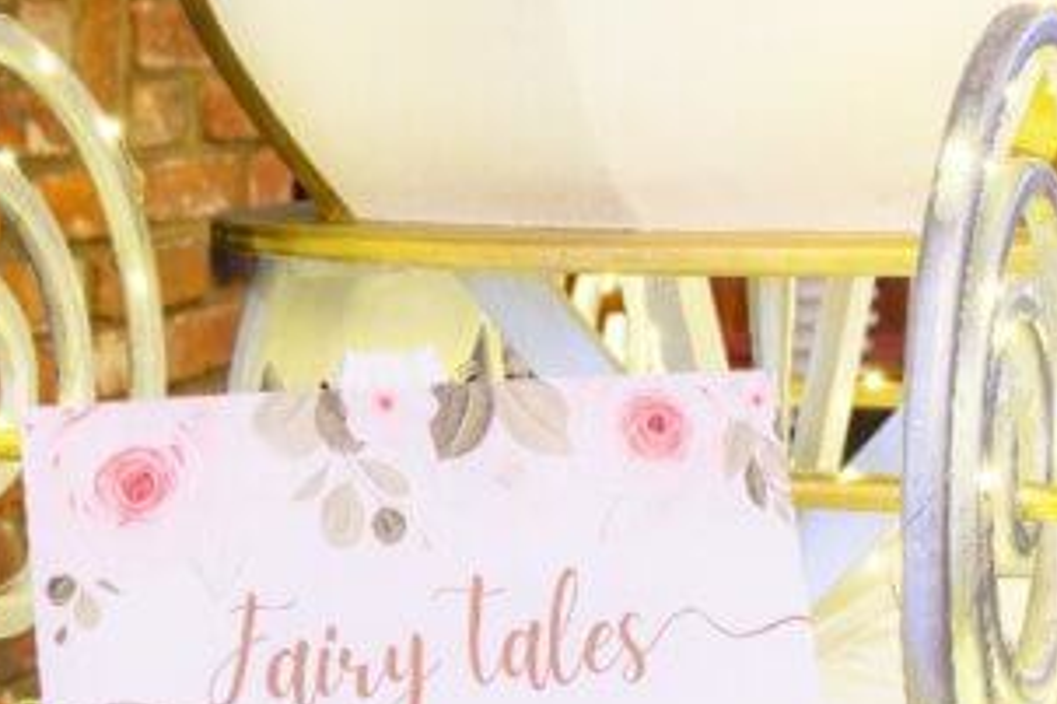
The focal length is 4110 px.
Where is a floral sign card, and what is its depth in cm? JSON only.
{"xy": [425, 660], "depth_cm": 104.0}
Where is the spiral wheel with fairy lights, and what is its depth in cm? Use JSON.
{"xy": [1020, 471], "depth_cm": 120.1}
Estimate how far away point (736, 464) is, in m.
1.070
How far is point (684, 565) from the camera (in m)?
1.062
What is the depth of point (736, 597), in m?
1.063
